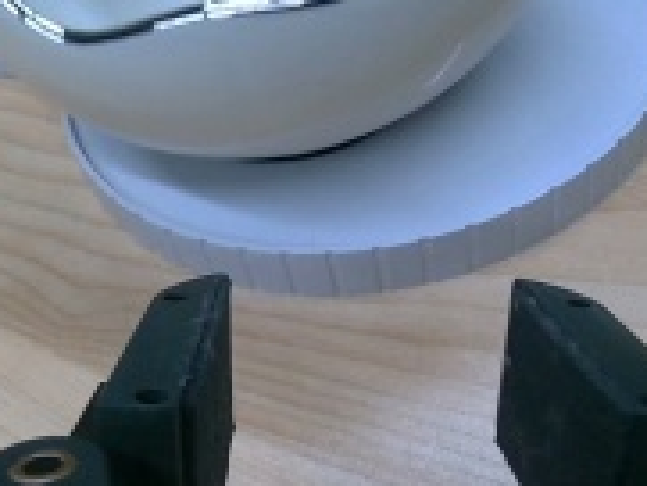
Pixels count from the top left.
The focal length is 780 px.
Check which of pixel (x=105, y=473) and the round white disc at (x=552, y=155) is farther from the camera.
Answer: The round white disc at (x=552, y=155) is further away.
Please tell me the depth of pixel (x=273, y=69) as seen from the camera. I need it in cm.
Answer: Around 13.6 centimeters.
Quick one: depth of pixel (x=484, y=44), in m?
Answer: 0.155 meters or so.
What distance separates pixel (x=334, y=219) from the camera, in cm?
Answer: Maybe 17.5 centimeters.
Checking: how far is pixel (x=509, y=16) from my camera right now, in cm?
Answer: The depth is 15.5 centimeters.
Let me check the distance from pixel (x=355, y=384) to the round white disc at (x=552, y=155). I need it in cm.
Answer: Just about 6.7 centimeters.
